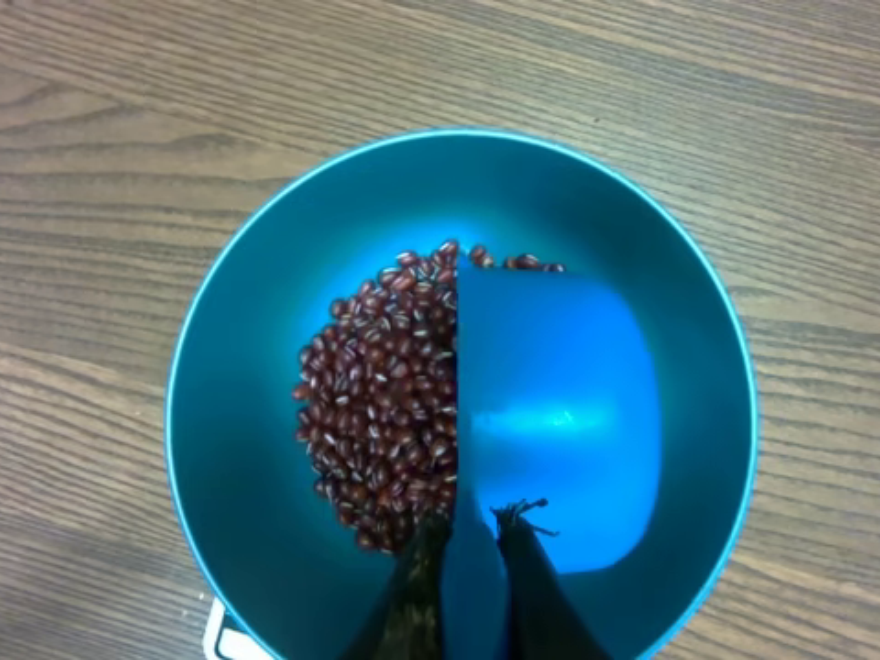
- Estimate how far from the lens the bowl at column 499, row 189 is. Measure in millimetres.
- About 199 millimeters.
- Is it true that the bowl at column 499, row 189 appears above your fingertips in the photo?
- Yes.
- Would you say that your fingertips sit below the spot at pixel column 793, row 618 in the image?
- No.
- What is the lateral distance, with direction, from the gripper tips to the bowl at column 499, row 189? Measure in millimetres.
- 2 millimeters to the right.
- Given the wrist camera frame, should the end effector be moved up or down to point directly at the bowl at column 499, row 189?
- Up.
